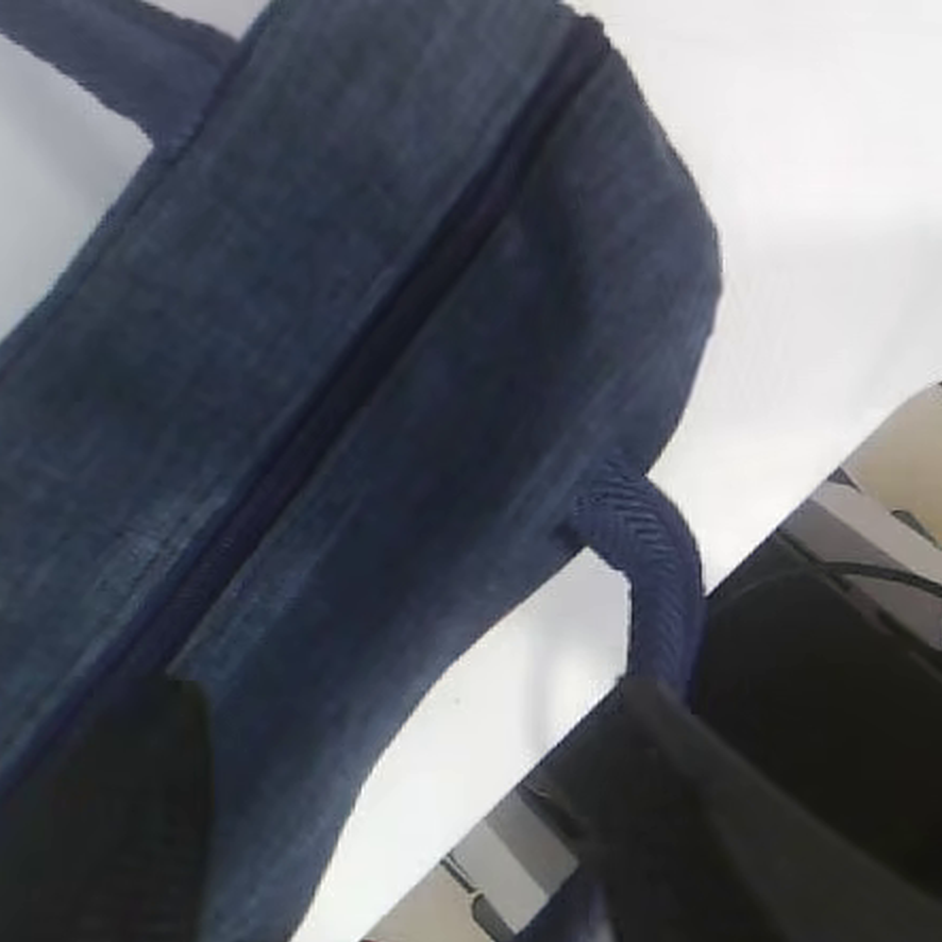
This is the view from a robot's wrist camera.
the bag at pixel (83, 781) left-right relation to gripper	Left.
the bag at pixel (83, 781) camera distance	9.2cm.
